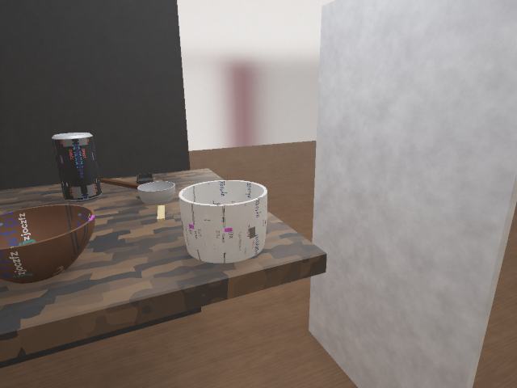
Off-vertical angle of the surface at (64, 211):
11°
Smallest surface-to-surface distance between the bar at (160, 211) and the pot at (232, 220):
8 cm
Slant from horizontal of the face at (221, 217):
89°
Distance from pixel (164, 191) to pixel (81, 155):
16 cm
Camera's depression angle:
17°
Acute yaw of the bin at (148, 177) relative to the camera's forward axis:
18°
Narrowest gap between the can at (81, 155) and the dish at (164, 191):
9 cm
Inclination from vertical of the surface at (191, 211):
0°
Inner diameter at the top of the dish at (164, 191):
6 cm
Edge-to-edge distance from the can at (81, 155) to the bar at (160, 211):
15 cm
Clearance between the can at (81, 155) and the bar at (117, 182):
5 cm
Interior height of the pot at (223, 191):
7 cm
